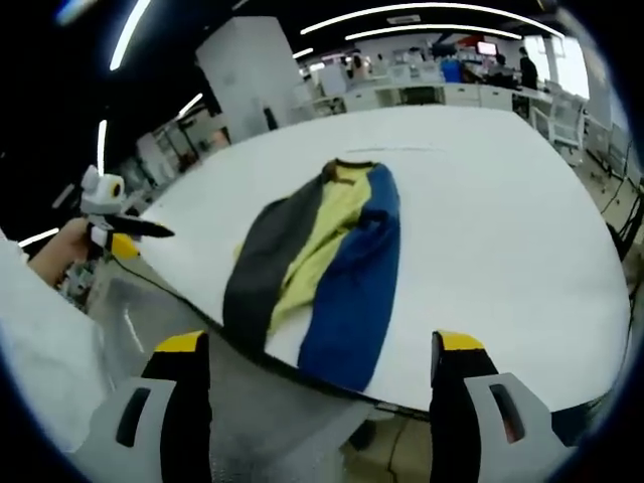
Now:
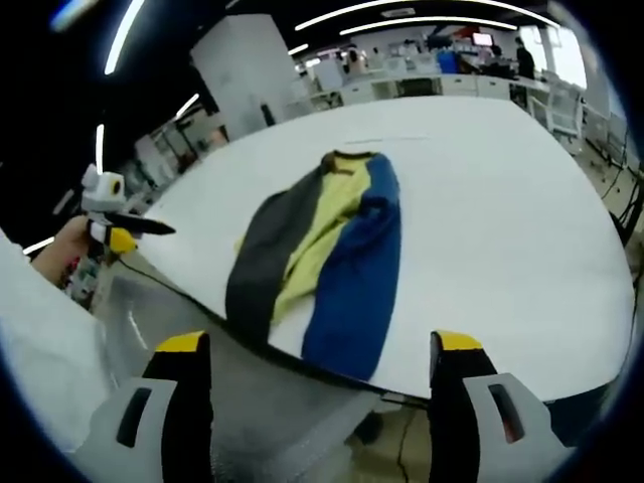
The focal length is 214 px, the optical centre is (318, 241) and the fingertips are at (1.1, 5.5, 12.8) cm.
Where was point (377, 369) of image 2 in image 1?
[372, 380]
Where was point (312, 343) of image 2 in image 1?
[308, 353]
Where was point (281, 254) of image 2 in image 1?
[280, 263]
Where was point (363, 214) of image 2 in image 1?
[363, 227]
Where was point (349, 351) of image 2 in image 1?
[345, 362]
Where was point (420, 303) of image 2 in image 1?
[416, 315]
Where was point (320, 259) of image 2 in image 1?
[319, 270]
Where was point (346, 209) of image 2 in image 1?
[346, 221]
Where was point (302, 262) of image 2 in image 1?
[300, 272]
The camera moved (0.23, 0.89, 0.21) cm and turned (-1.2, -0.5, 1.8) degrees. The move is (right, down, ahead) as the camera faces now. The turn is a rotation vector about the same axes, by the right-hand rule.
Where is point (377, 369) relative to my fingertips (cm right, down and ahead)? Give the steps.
Match in image 1: (372, 380)
Lens distortion: too large to triangulate
Depth by eye ~ 18.4 cm
Right of the camera ~ 6.0 cm
Down from the camera ~ 13.0 cm
From the fingertips = (right, down, depth) - fingertips = (6.0, 13.0, 18.4) - (1.1, 5.5, 12.8) = (4.9, 7.5, 5.6) cm
Between the fingers? no
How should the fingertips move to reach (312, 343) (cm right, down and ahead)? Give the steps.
Match in image 1: (308, 353)
Lens distortion: small
With the camera's turn undone = (308, 353) rotated by (1.2, 0.5, -1.8) degrees = (313, 348)
Shift in y = 348 - 343 = 5 px, too small to triangulate
Depth by eye ~ 21.7 cm
Right of the camera ~ -0.7 cm
Down from the camera ~ 11.2 cm
From the fingertips = (right, down, depth) - fingertips = (-0.7, 11.2, 21.7) - (1.1, 5.5, 12.8) = (-1.8, 5.7, 8.9) cm
Between the fingers? no
